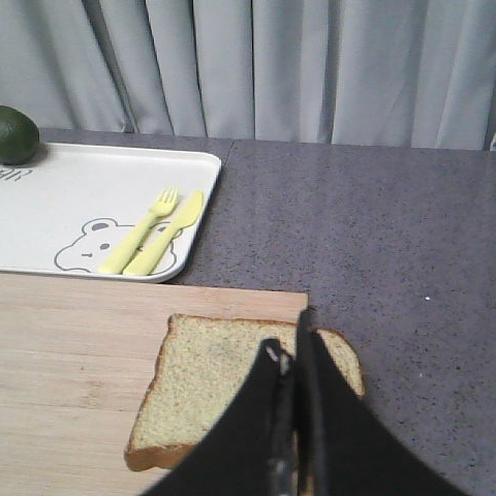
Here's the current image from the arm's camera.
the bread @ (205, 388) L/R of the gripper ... Left
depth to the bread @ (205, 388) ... 34.1 centimetres
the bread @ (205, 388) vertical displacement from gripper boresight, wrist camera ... Down by 14.4 centimetres
